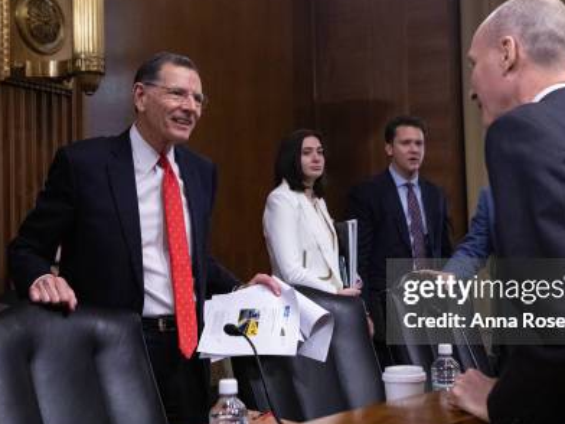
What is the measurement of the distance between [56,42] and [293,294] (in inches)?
80.3

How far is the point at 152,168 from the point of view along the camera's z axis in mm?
2457

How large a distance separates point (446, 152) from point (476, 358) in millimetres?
3083

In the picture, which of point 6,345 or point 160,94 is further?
point 160,94

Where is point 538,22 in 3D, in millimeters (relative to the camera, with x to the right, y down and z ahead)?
(429, -318, 1484)

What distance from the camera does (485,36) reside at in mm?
1543

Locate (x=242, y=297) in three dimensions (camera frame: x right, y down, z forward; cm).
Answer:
(-9, 20, 206)

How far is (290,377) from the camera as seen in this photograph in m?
2.01

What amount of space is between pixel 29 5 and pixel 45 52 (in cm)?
19

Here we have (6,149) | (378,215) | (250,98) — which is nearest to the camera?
(6,149)

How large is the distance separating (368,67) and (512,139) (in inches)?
175

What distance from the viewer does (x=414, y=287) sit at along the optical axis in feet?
6.65

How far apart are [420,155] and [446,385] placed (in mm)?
2447

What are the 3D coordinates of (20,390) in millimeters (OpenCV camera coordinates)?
(-449, 305, 1548)

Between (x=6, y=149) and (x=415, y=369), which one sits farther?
(x=6, y=149)

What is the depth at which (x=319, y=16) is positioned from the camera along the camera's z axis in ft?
19.1

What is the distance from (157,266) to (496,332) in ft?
3.88

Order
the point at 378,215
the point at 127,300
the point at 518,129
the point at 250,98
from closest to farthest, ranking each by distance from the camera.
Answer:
the point at 518,129
the point at 127,300
the point at 378,215
the point at 250,98

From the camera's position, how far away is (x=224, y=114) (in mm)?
5002

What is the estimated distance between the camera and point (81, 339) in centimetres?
173

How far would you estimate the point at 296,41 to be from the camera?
5677 mm

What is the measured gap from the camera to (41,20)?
3.54 metres

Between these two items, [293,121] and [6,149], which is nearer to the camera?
[6,149]
